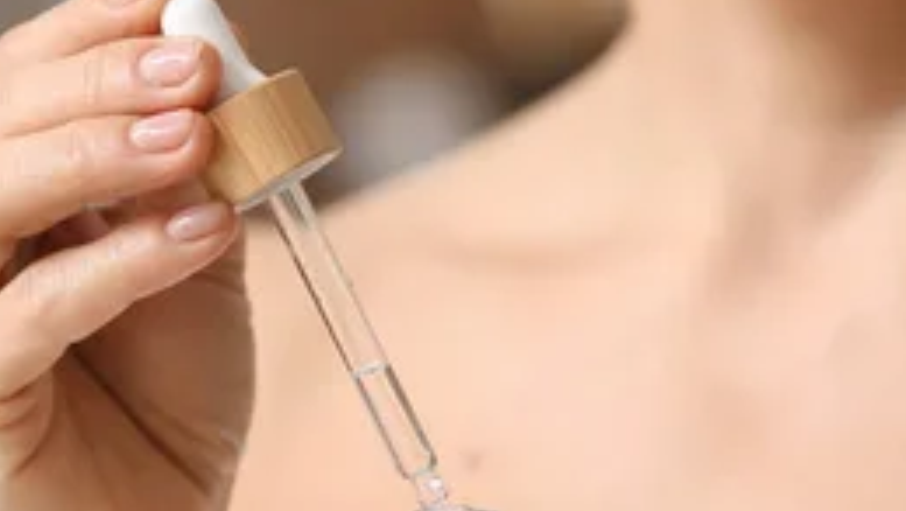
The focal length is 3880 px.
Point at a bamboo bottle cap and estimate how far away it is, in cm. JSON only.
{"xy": [253, 113], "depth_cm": 66.9}
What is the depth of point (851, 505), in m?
0.90
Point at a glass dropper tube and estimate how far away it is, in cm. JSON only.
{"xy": [358, 344], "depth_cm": 74.8}
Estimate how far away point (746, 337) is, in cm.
93.7
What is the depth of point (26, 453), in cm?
72.9
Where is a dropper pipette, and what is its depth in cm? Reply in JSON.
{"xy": [313, 239], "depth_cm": 72.2}
